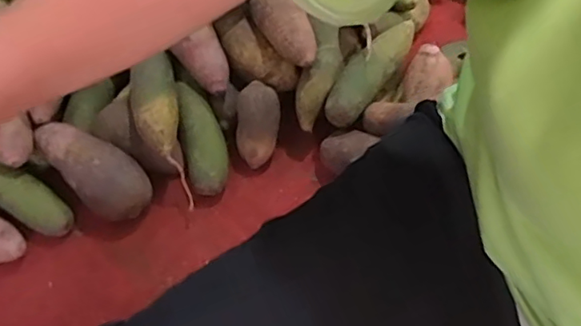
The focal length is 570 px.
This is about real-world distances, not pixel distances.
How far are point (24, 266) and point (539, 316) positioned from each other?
630 mm

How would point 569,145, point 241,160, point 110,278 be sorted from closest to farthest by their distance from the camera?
point 569,145 → point 110,278 → point 241,160

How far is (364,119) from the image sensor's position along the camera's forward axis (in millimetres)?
765

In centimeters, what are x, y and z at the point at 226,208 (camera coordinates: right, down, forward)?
(-8.8, 6.3, 79.1)

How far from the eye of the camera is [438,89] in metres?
0.765

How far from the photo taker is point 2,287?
706 mm

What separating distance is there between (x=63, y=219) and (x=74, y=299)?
0.341ft

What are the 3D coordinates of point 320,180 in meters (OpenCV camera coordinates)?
(0.043, 0.025, 0.828)

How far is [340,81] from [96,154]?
326 millimetres

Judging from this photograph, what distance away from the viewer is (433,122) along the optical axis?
40.5 centimetres

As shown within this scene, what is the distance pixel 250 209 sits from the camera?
79.8cm

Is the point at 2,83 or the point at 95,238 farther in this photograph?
the point at 95,238

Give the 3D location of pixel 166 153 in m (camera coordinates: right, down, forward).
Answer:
(-0.157, -0.012, 0.727)

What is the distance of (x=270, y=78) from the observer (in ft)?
2.617

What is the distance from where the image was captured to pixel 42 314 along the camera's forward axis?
0.695 meters

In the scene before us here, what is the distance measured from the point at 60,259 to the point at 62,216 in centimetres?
5.5

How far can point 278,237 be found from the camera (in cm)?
31.6

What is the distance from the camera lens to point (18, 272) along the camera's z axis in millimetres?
717

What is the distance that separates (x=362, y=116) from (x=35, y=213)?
0.440 m

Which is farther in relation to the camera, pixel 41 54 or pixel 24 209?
pixel 24 209

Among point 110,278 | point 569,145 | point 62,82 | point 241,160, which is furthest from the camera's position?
point 241,160

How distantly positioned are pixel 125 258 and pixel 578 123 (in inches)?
24.73
